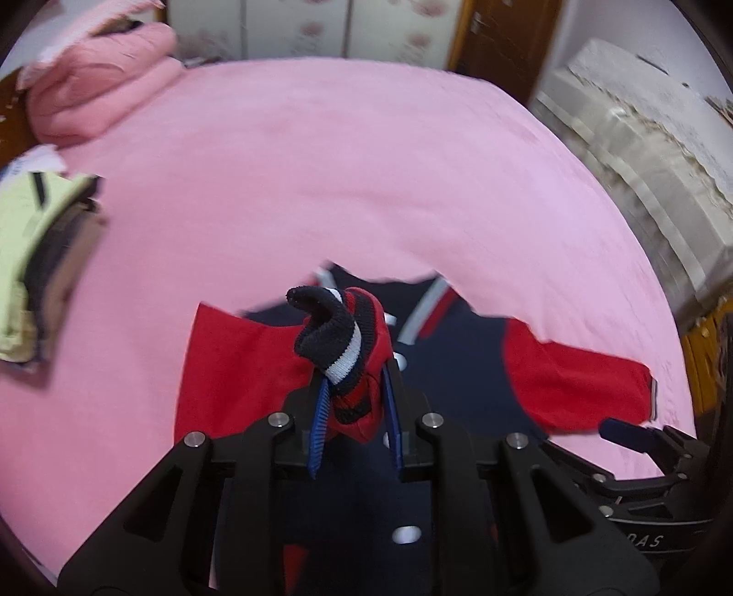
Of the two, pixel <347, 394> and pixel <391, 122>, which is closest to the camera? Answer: Pixel <347, 394>
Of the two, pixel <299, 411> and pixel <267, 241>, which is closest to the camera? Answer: Pixel <299, 411>
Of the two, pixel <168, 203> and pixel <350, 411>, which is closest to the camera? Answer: Pixel <350, 411>
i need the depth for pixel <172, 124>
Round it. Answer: 51 cm
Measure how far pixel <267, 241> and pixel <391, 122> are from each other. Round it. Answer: 45 cm
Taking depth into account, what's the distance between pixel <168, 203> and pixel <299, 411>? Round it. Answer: 43 cm
